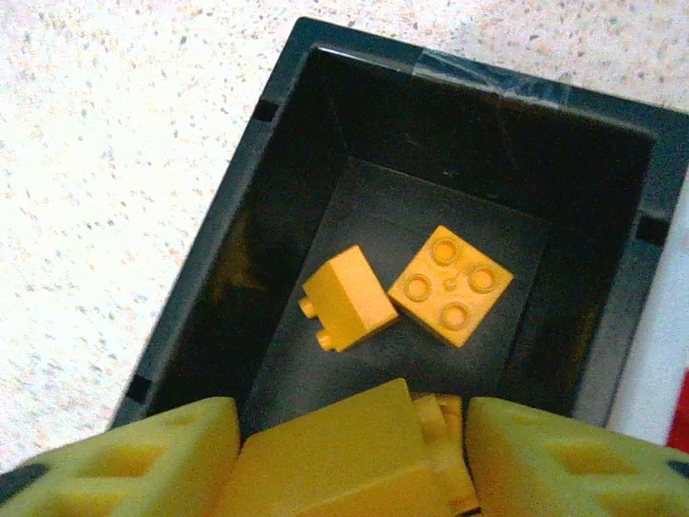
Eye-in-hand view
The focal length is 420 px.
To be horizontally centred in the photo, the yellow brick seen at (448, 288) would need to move left.
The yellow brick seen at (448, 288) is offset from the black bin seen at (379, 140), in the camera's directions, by 0.022 m right, 0.059 m down and 0.028 m back.
